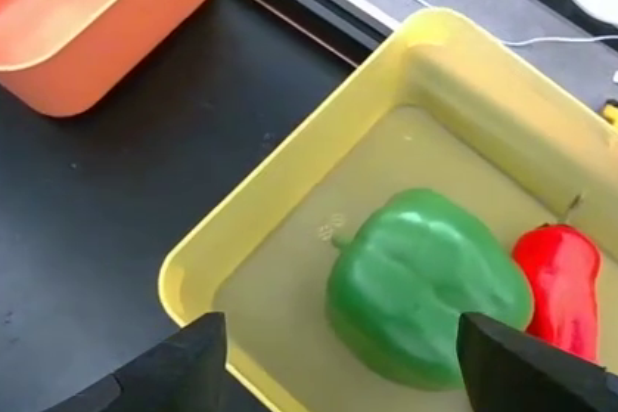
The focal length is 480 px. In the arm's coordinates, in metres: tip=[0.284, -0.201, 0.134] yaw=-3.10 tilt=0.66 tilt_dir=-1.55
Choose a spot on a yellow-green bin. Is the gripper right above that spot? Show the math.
Yellow-green bin: pixel (282, 194)
Spot straight below the gripper: (327, 375)
Gap right in the image ≈ -0.023 m
Gap up in the image ≈ 0.083 m
Image right, in the arm's axes = (cos(yaw), sin(yaw)) = (cos(-3.10), sin(-3.10)) = (-0.999, -0.042)
Image up, in the arm's axes = (-sin(yaw), cos(yaw)) = (0.042, -0.999)
Move = gap right × image right + gap up × image up = -0.023 × (-0.999, -0.042) + 0.083 × (0.042, -0.999) = (0.026, -0.082) m
Goal = tip + move = (0.284, -0.201) + (0.026, -0.082) = (0.310, -0.283) m
Length of the move = √(0.026² + (-0.082)²) = 0.086 m
Lined up (within 0.02 m)? 0.086 ≥ 0.02, so no
